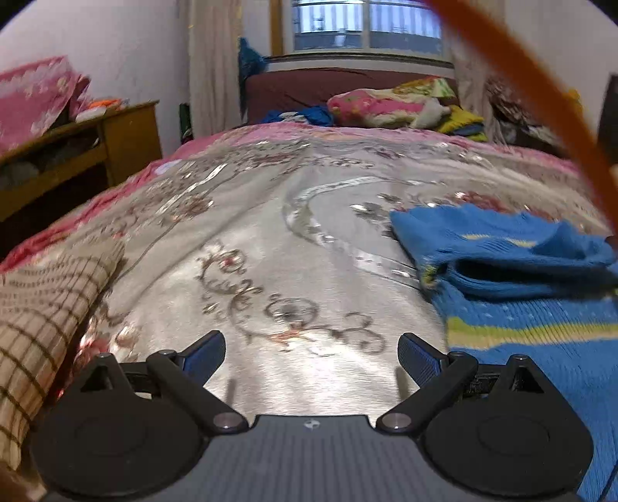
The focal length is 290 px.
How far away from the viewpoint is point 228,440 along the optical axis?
0.052 meters

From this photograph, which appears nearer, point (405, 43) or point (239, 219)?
point (239, 219)

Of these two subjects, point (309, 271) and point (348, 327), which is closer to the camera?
point (348, 327)

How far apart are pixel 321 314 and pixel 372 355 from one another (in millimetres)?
49

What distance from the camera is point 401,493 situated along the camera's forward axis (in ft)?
0.125

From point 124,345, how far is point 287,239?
0.187 m

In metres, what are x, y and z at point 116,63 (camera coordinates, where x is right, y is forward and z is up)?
(-1.228, 1.137, 1.291)

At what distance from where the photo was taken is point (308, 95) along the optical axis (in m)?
1.804

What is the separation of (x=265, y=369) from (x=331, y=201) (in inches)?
10.35

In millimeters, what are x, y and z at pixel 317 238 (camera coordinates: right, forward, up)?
(6, 295, 31)

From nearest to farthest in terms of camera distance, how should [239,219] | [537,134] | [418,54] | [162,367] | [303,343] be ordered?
1. [162,367]
2. [303,343]
3. [239,219]
4. [537,134]
5. [418,54]

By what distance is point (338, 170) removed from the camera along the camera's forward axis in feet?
1.623

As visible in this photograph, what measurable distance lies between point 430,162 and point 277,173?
0.349 metres

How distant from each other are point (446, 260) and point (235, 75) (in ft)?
7.356

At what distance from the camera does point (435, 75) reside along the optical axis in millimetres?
1529

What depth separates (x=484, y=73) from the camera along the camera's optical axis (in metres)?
1.406

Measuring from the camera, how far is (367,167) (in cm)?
52.7

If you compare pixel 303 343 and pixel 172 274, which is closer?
pixel 303 343

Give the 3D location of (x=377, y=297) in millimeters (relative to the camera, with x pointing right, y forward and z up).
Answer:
(50, 217, -23)

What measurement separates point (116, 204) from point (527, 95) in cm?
217.7

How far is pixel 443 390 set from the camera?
0.232 feet

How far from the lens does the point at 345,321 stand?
0.639ft

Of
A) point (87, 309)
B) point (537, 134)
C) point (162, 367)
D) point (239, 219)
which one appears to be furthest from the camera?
point (537, 134)
